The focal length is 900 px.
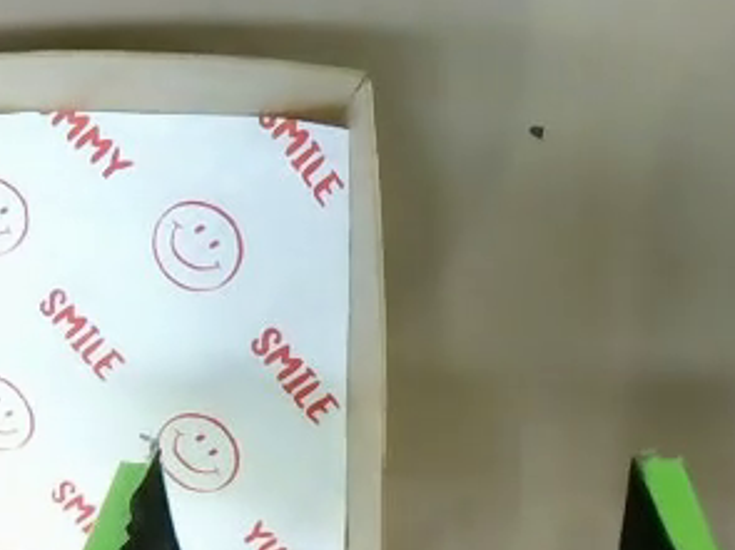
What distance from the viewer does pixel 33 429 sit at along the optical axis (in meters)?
0.183

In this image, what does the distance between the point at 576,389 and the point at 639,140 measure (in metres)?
0.048

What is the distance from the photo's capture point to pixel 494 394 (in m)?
0.170

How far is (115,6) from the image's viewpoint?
0.518 ft

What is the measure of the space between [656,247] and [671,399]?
3.0 cm

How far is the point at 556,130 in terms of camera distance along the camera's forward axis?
0.510ft

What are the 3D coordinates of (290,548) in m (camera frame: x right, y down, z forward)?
(-0.016, 0.057, 0.183)

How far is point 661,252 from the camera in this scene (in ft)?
0.522

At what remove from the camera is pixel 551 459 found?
0.172 metres

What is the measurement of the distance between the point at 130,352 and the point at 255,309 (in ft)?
0.092

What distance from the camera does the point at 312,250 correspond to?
0.541 feet

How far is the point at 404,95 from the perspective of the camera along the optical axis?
0.515 ft

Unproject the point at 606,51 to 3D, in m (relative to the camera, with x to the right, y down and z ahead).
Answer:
(0.042, -0.039, 0.151)

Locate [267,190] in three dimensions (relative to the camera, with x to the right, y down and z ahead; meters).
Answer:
(-0.018, -0.015, 0.163)

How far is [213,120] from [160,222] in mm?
22

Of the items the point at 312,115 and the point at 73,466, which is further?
the point at 73,466

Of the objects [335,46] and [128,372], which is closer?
[335,46]

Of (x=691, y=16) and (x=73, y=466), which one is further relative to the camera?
(x=73, y=466)

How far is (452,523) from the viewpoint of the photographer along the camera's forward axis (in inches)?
7.02

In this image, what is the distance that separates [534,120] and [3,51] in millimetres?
102

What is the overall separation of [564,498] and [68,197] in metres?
0.114
